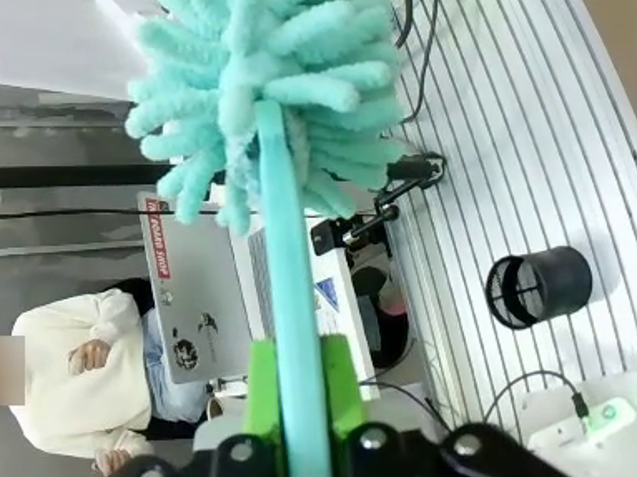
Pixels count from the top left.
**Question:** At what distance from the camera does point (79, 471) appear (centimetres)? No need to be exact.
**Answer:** 238 centimetres.

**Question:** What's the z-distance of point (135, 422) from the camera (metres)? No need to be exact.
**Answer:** 1.48 metres.

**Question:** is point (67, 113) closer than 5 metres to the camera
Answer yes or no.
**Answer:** Yes.

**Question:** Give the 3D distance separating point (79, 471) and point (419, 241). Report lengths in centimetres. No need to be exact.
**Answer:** 222 centimetres.

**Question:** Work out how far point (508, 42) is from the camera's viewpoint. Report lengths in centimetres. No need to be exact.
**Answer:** 64 centimetres.

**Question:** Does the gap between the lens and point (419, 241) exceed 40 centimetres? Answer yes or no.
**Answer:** Yes.

